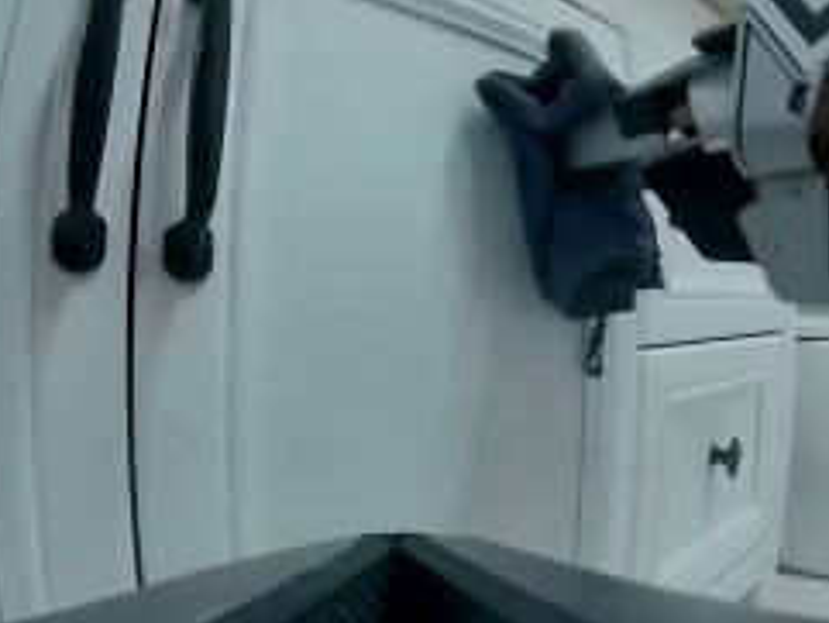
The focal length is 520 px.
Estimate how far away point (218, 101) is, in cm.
16.3
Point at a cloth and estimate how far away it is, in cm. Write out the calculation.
Pixel: (589, 228)
Endpoints: (541, 63), (617, 310)
Span in pixels = √((617 − 541)² + (310 − 63)²) = 258 px
Actual span ≈ 13.7 cm
Distance = focal length × actual span / span in pixels = 520 × 13.7 / 258 = 27.6 cm
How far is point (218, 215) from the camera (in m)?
0.18
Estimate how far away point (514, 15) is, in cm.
27.0
